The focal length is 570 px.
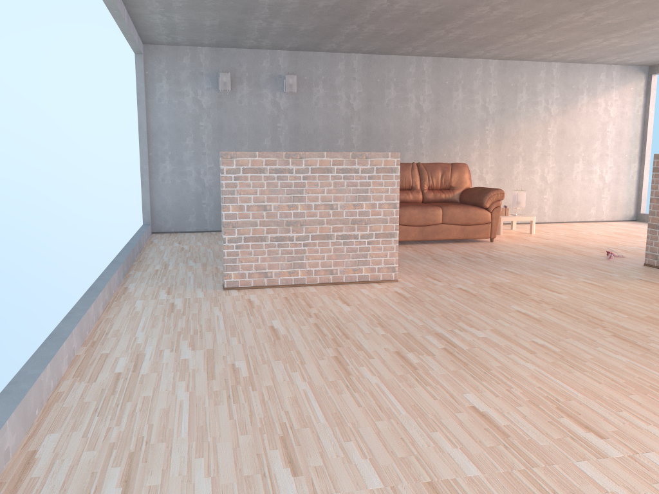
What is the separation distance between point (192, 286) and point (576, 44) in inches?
231

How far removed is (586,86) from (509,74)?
4.39 ft

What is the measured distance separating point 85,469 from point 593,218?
9.04 m

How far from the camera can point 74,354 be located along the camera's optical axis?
9.55ft

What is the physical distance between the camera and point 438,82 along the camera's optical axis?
27.3 feet

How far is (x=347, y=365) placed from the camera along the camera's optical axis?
9.21 ft

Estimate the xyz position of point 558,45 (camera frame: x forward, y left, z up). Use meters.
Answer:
(7.45, -2.99, 2.63)

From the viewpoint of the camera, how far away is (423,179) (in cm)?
741

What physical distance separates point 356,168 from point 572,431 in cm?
280

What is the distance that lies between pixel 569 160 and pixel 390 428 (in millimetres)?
7987

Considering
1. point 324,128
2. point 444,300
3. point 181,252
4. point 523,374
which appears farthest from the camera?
point 324,128

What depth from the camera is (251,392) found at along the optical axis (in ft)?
8.13

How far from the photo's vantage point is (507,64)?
8.53 meters

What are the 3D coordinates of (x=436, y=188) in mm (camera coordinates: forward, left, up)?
(7482, -1405, 772)

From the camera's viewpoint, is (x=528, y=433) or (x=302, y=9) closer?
(x=528, y=433)

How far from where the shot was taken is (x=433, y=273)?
5059mm

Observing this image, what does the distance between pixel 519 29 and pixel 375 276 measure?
3730 mm

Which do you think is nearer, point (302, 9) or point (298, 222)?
point (298, 222)

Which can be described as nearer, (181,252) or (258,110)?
(181,252)

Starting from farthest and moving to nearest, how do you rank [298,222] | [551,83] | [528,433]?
1. [551,83]
2. [298,222]
3. [528,433]

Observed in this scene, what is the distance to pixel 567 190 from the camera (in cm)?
907

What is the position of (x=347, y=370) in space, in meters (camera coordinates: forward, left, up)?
(2.74, -0.09, -0.59)

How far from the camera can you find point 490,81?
851 centimetres
